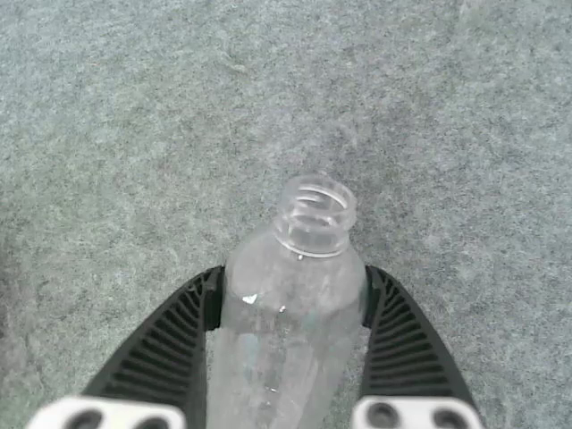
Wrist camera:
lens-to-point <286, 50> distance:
11.5 inches.
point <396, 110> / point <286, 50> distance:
3.6 inches.
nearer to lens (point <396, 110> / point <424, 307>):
Point <424, 307>.
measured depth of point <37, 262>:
10.3 inches.
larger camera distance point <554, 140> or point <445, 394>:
Point <554, 140>.
